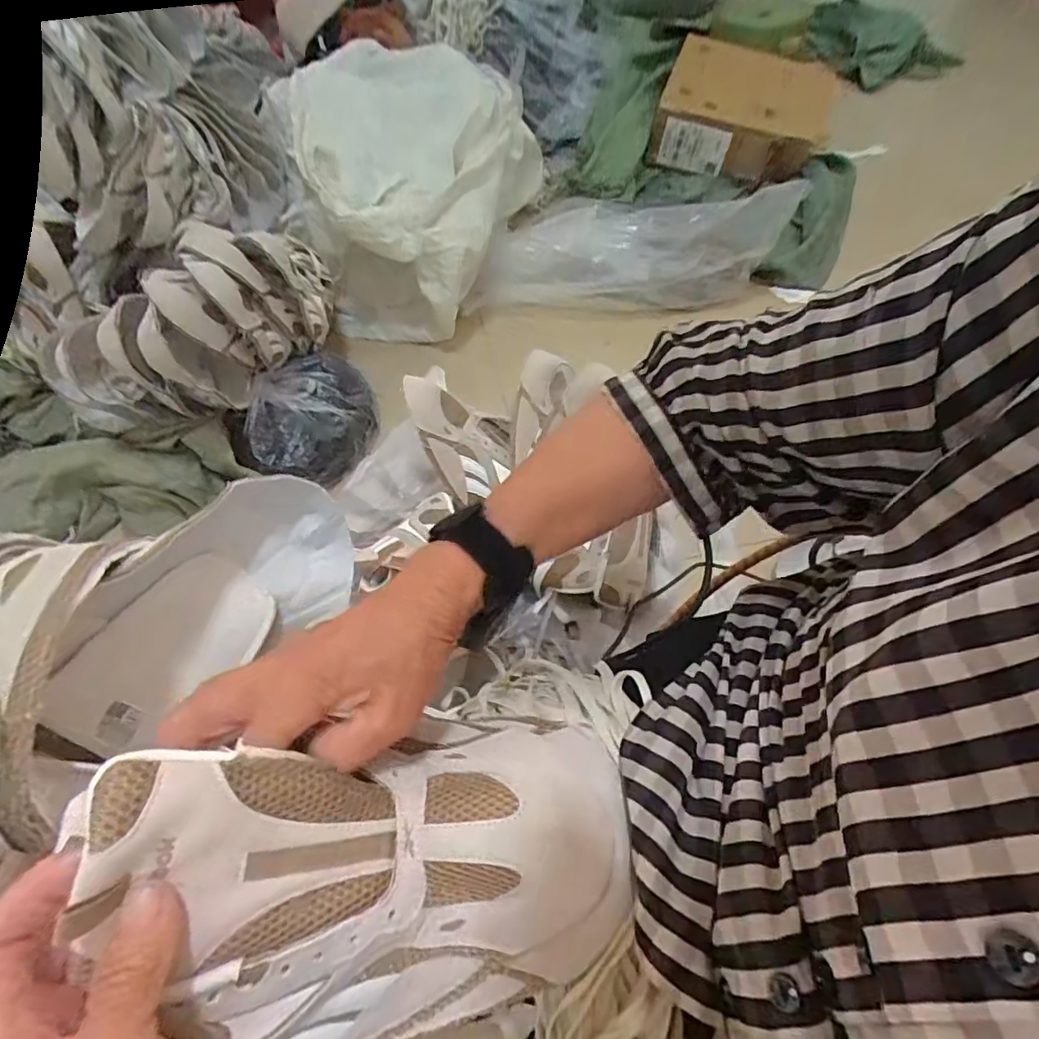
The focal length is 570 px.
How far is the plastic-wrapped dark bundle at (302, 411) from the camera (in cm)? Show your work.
Endpoints: (244, 419), (379, 419)
Actual size ≈ 22.6 cm
Size in pixels = 379 - 244 = 135 px
Distance from the camera = focal length × actual size / size in pixels = 570 × 22.6 / 135 = 95.4 cm
